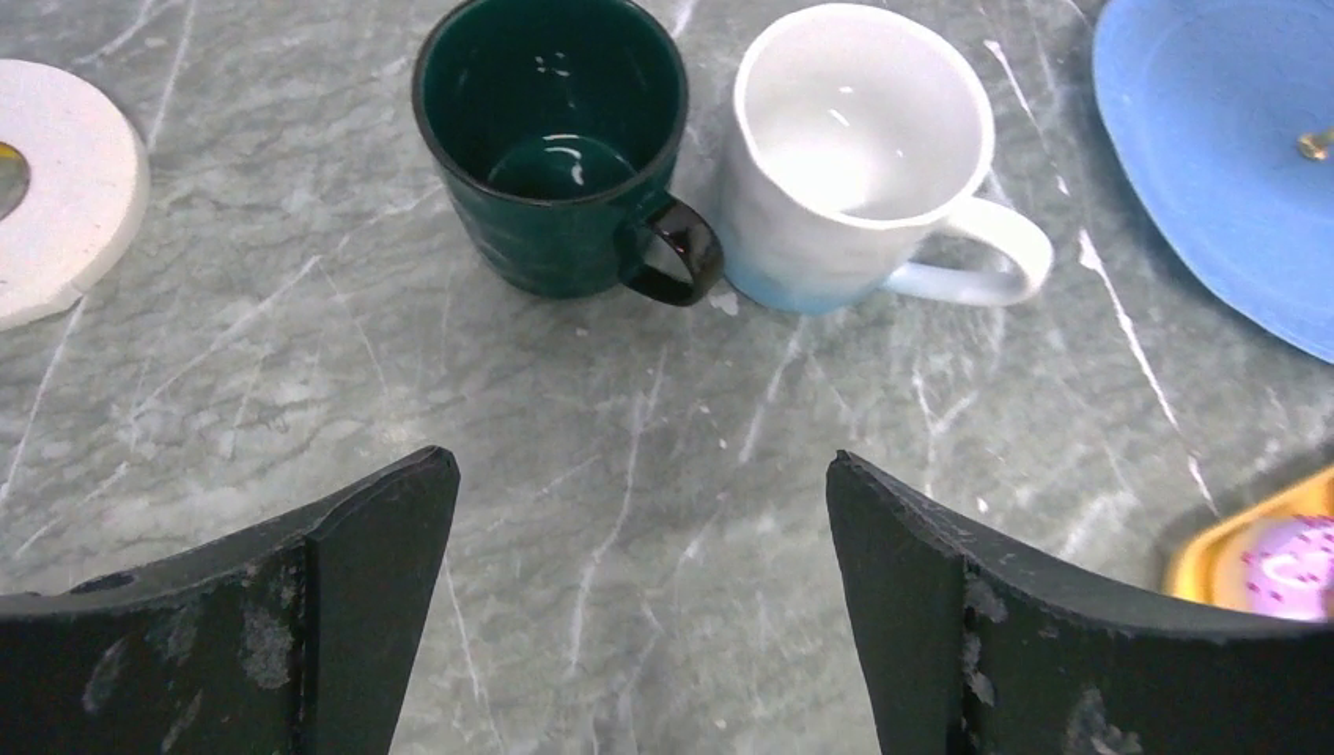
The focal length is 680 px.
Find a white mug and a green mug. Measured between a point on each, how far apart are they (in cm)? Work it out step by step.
White mug: pixel (864, 129), depth ~ 27.4 cm
Green mug: pixel (548, 77), depth ~ 26.1 cm
Difference in the image plane ~ 12.7 cm
Depth difference = 27.4 - 26.1 = 1.3 cm
Distance = sqrt(difference in the image plane**2 + depth difference**2) = sqrt(12.7**2 + 1.3**2) = 12.8 cm
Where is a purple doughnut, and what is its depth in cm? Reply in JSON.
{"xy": [1290, 557], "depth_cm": 25.2}
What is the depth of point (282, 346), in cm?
27.3
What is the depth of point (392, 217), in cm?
29.3
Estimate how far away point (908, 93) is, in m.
0.249
